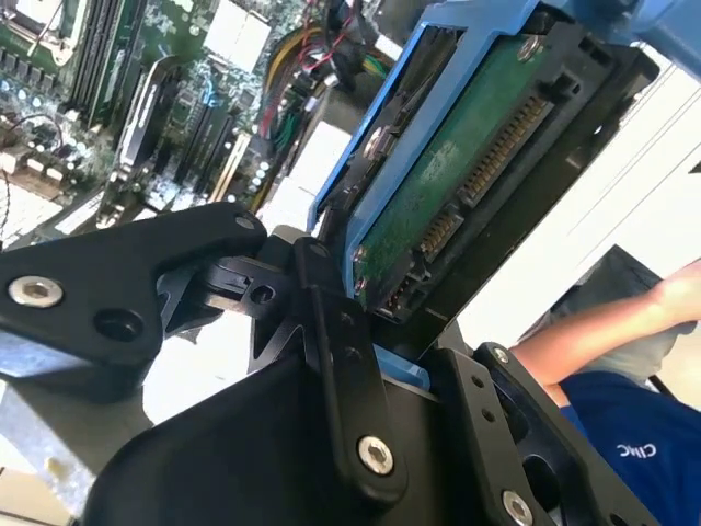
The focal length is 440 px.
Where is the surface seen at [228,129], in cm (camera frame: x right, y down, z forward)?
(-11.5, -12.5, 41.4)

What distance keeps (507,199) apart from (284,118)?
0.333 metres

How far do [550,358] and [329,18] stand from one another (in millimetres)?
666

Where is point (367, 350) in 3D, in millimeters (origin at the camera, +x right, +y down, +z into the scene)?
(4, 18, 87)

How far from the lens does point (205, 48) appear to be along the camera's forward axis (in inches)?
15.02

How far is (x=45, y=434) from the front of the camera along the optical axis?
0.198ft

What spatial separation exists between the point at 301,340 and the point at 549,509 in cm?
6.4

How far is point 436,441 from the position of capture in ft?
0.285

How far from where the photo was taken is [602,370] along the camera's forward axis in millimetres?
953

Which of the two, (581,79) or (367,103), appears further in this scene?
(367,103)

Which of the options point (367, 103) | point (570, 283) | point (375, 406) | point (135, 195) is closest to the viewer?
point (375, 406)

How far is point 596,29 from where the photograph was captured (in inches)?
3.31

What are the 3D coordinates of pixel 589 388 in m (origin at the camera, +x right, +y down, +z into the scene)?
(0.489, 0.259, 0.873)

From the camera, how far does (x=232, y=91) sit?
1.313ft

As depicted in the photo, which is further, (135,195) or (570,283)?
(570,283)

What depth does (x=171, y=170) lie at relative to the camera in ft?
1.442

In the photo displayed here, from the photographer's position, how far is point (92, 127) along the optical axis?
0.415 metres

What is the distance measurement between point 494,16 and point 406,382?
8.8cm

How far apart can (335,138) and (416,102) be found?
0.154 metres

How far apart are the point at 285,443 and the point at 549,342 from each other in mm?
783

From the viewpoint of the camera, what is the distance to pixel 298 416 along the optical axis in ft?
0.247

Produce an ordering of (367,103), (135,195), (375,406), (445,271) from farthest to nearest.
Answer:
(135,195) > (367,103) > (445,271) > (375,406)

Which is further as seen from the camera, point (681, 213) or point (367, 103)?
point (681, 213)
